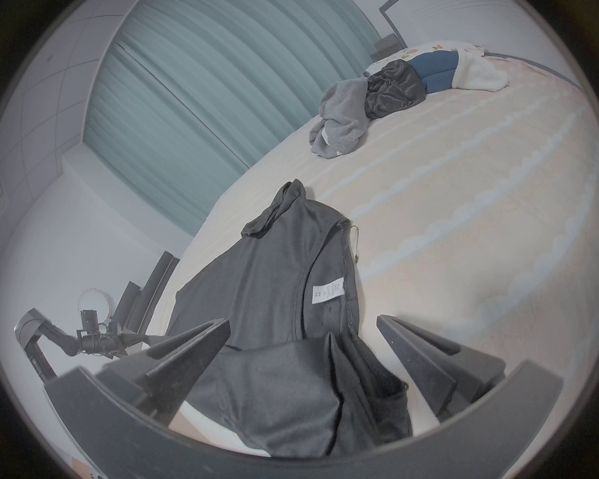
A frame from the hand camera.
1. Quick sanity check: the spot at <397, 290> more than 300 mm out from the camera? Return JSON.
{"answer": false}
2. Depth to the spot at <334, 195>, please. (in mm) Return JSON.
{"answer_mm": 238}
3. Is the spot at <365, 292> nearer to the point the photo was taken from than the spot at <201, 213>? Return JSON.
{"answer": true}
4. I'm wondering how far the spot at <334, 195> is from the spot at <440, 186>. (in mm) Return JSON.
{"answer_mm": 143}
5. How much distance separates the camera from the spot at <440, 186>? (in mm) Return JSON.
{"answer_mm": 129}
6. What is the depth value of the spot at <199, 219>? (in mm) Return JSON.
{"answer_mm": 2164}
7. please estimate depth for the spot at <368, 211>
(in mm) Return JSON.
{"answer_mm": 178}
